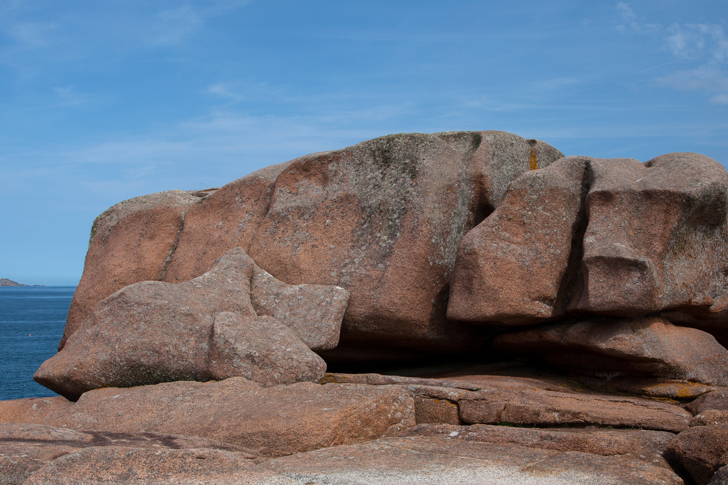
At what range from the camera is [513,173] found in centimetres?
1452

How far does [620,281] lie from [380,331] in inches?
177

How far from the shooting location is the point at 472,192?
13.9 meters

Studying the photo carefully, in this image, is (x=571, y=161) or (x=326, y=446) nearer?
(x=326, y=446)

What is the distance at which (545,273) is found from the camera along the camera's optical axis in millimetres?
12685

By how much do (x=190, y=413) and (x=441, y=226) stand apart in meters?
6.27

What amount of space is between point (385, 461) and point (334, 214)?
7.50 m

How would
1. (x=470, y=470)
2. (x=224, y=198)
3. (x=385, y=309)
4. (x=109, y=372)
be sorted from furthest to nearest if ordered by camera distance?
(x=224, y=198) > (x=385, y=309) > (x=109, y=372) > (x=470, y=470)

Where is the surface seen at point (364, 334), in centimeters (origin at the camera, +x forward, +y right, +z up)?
(1400, 2, -181)

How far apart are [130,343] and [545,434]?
6553 mm

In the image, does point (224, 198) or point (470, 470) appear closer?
point (470, 470)

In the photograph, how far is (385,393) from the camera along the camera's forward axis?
31.8 feet

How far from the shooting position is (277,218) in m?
15.0

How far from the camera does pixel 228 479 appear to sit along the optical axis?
6.69 metres

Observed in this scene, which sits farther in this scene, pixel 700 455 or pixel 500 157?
pixel 500 157

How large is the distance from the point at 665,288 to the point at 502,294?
2711 millimetres

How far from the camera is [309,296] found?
13.4 meters

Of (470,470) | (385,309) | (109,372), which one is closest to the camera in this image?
(470,470)

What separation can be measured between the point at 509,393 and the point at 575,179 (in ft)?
15.6

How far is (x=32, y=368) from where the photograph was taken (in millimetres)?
39678

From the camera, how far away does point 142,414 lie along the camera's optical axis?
976 cm

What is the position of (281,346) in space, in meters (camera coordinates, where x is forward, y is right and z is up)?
(11.33, -1.31, -1.65)

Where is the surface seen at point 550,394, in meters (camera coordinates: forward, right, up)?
(10.89, 2.83, -2.31)
